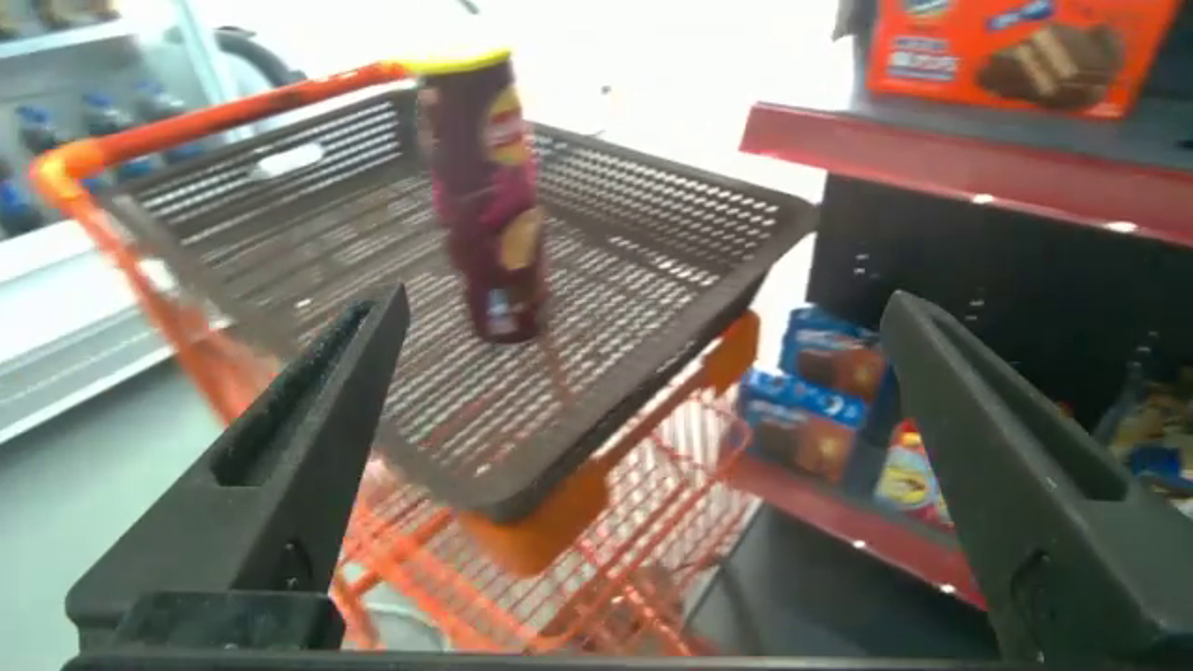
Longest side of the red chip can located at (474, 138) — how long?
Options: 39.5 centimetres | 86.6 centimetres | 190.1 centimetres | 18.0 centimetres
18.0 centimetres
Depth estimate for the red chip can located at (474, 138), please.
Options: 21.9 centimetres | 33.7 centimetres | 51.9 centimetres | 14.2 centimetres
33.7 centimetres
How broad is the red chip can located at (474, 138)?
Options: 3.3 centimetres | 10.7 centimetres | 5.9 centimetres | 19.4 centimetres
5.9 centimetres
